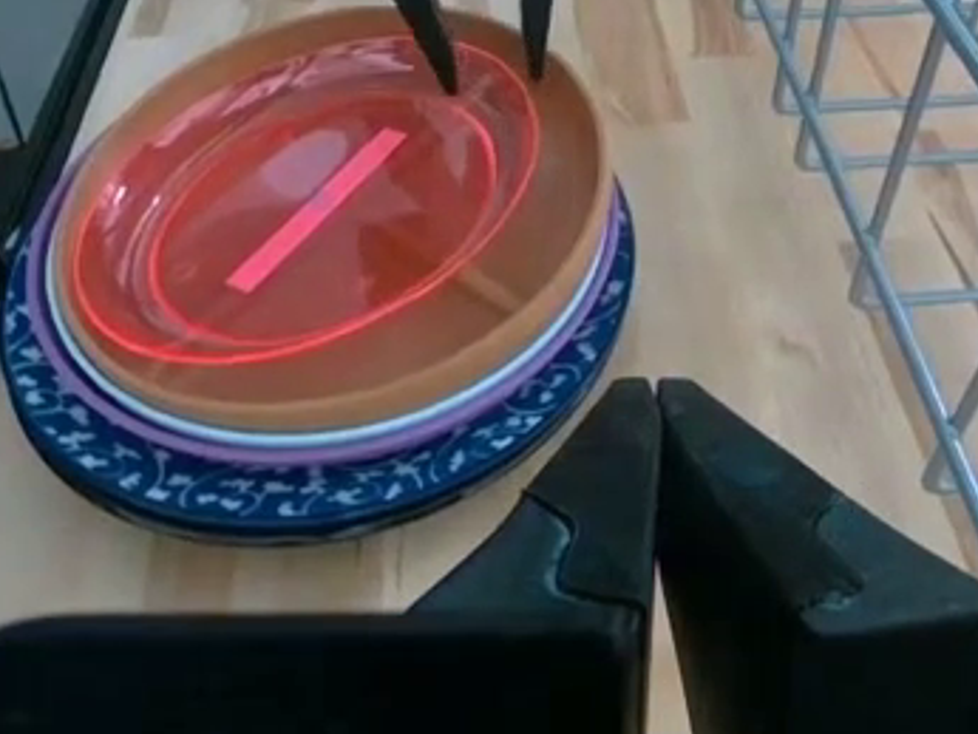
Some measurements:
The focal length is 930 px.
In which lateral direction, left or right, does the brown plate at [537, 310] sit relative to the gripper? Left.
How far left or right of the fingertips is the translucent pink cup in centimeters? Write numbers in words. Left: eleven centimetres.
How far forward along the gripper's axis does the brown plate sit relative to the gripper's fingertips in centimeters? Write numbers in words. Fifteen centimetres.
